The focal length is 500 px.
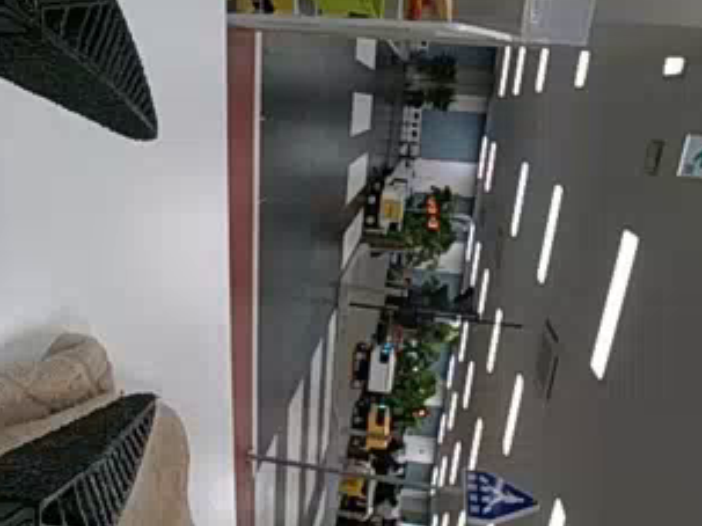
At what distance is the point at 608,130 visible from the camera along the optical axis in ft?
15.457

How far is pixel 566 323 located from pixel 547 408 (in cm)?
98.1

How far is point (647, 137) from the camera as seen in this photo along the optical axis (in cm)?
385.7

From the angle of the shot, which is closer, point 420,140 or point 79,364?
point 79,364

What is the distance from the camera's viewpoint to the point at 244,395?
3.343m

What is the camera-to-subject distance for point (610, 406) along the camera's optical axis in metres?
3.872

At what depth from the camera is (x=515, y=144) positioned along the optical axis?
9.542m

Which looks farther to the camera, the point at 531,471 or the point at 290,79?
the point at 531,471

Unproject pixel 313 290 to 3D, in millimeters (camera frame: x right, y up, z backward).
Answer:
(-390, -293, -5311)

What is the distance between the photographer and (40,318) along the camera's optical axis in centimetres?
33.1

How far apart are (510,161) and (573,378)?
5.837 meters

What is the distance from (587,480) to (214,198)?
14.875 ft

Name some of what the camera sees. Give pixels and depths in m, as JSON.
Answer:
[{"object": "towel", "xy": [26, 397], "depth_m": 0.304}]

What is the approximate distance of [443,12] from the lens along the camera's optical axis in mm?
1268

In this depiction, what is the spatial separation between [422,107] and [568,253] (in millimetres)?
9014

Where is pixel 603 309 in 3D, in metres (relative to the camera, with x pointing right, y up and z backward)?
(2.170, -0.398, -4.266)

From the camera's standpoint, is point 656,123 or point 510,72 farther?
point 510,72

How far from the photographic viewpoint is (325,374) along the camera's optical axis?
21.655 ft
